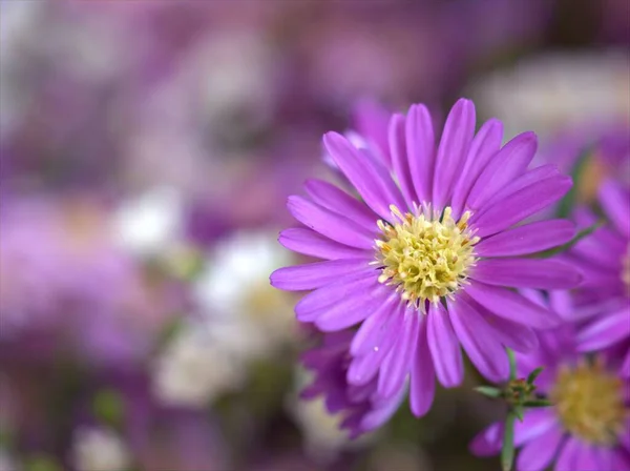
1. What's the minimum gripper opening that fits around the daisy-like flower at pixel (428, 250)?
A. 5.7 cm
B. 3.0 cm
B.
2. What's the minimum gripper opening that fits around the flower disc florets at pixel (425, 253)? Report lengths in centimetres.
1.0 cm.
